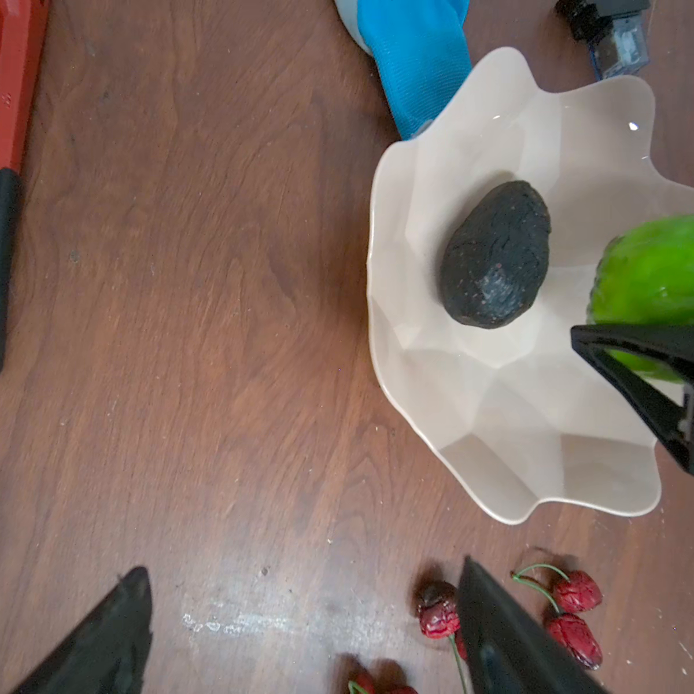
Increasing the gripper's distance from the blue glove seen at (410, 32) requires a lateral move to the left.
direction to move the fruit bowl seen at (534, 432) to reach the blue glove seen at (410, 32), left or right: left
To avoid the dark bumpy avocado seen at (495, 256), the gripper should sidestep left.
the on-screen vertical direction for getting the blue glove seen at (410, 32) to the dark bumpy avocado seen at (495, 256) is down
